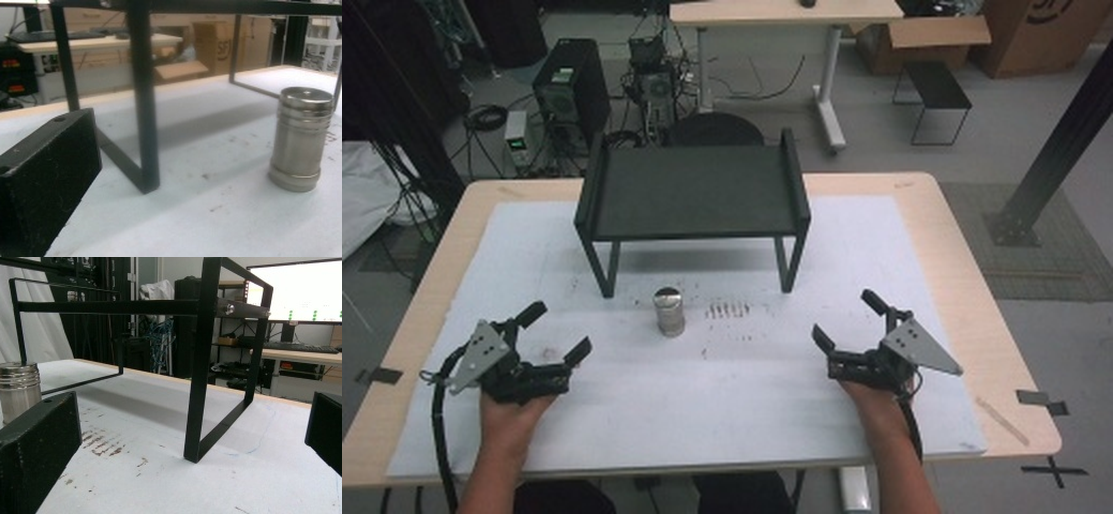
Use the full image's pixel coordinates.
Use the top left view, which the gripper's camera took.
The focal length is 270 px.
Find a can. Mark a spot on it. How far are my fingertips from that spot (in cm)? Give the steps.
Where the fingertips would meet: pixel (226, 126), depth ≈ 11.4 cm
Can: pixel (300, 139), depth ≈ 20.6 cm
Ahead = object depth - fingertip depth = 20.6 - 11.4 = 9.2 cm
Right of the fingertips ≈ 6.5 cm
Down from the fingertips ≈ 1.6 cm
Total distance = sqrt(ahead^2 + right^2 + down^2) = sqrt(9.2^2 + 6.5^2 + 1.6^2) = 11.4 cm
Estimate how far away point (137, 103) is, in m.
0.187
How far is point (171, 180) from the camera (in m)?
0.232
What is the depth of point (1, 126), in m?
0.321
